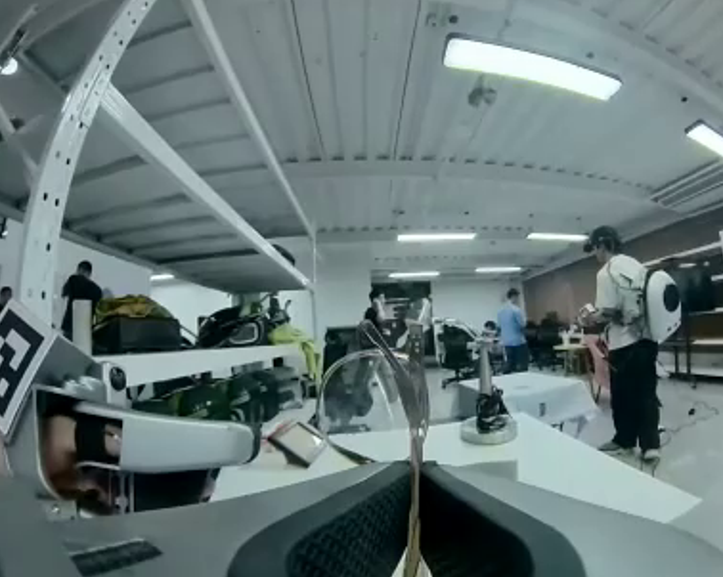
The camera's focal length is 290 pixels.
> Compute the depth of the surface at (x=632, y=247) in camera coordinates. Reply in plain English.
I'd estimate 362 centimeters.
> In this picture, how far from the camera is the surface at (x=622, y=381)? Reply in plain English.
I'd estimate 135 centimeters.
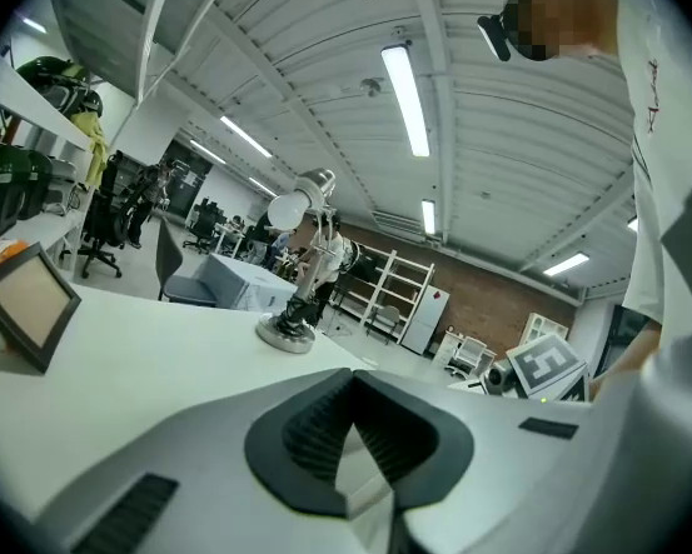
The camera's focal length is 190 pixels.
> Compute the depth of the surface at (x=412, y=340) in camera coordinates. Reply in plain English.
I'd estimate 391 centimeters.
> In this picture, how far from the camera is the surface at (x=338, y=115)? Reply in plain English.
I'd estimate 208 centimeters.
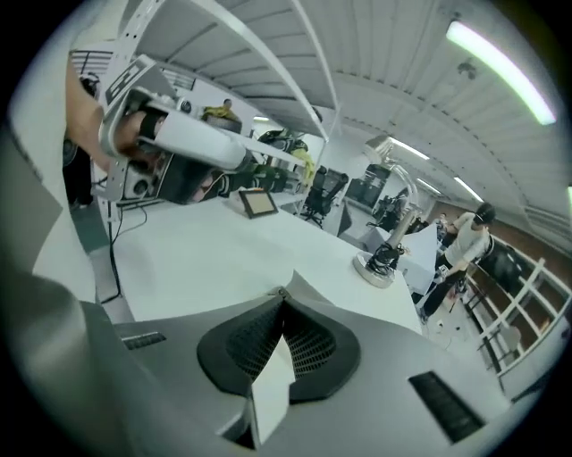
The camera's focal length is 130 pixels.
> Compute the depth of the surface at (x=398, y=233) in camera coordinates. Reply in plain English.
I'd estimate 32 centimeters.
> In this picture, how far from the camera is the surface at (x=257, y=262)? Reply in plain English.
I'd estimate 30 centimeters.
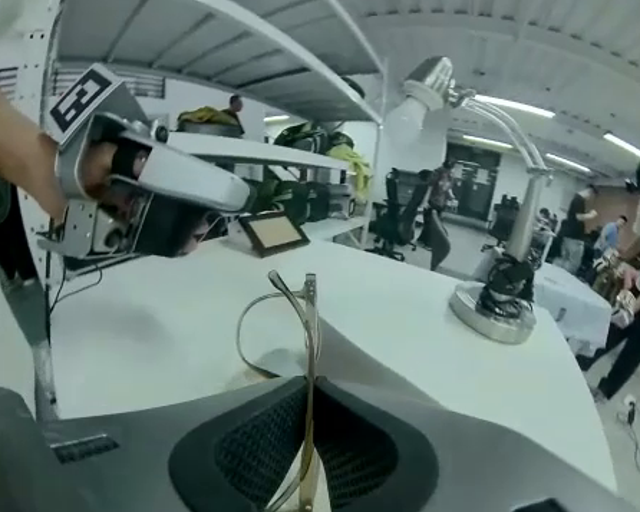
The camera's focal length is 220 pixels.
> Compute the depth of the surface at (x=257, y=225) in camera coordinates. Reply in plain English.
I'd estimate 49 centimeters.
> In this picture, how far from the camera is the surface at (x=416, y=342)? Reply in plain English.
I'd estimate 26 centimeters.
